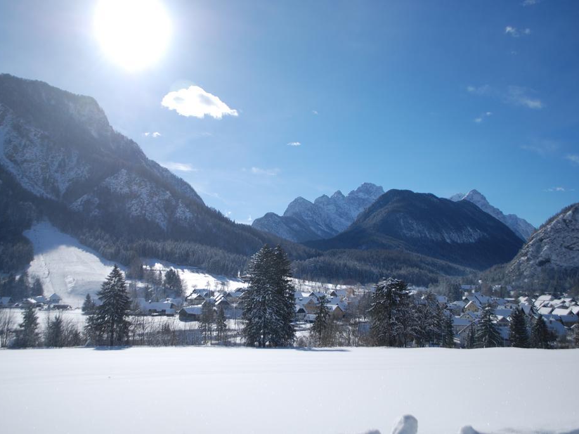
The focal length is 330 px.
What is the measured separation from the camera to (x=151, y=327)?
57.1 meters

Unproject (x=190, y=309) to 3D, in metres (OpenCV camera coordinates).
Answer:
(-24.07, 22.55, 79.03)

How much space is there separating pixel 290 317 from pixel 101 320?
2044 centimetres

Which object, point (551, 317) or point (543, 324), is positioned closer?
point (543, 324)

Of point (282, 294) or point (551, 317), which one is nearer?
point (282, 294)

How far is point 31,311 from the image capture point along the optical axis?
4604 centimetres

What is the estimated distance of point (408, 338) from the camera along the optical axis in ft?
113

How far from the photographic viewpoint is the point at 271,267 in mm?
33270

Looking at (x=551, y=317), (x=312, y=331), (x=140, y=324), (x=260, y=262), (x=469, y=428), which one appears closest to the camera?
(x=469, y=428)

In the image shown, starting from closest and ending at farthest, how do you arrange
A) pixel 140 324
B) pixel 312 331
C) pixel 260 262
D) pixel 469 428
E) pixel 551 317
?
pixel 469 428 → pixel 260 262 → pixel 312 331 → pixel 140 324 → pixel 551 317

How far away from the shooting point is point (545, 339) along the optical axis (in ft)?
148

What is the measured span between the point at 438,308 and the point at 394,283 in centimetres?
2100

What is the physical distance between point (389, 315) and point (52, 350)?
2833cm

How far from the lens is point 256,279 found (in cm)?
3310

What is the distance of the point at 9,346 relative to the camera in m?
37.4

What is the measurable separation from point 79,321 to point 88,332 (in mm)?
31040

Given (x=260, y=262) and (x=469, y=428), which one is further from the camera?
(x=260, y=262)

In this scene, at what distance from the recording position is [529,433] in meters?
5.28

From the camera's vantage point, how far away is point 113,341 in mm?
35656

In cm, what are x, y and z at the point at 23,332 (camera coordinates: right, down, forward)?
(-3716, 1611, 4513)

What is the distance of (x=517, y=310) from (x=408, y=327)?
21.5m

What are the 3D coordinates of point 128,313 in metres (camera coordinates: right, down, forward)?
(-18.18, 10.96, 36.60)

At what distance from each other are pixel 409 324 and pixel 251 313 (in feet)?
53.9
